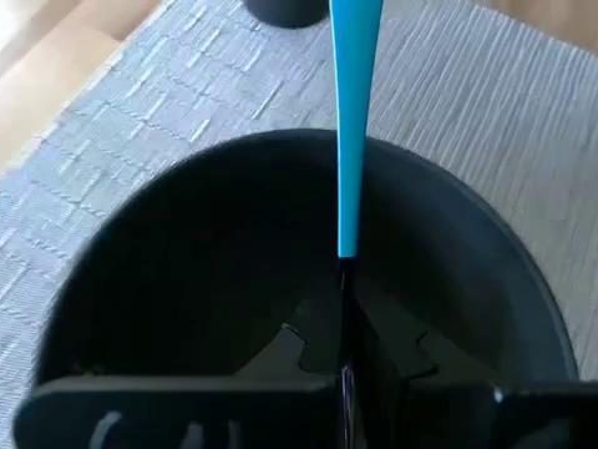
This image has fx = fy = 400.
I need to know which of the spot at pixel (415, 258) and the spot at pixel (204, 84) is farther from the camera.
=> spot at pixel (204, 84)
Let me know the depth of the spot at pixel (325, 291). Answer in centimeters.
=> 9.4
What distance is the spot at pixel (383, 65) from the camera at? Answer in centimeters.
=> 24.3
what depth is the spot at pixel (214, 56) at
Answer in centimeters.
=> 23.9
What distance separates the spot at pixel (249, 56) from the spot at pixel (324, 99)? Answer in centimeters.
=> 5.2
